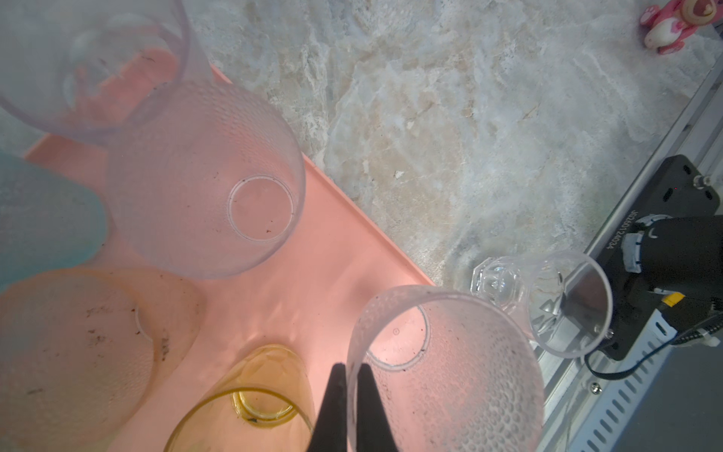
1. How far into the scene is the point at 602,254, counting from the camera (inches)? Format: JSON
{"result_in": 9.7}
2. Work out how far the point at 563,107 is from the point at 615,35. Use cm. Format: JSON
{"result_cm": 9.6}
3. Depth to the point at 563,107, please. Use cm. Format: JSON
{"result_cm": 24.9}
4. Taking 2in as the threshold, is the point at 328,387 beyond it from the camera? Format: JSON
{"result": true}
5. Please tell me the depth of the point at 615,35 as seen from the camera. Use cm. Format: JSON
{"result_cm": 25.9}
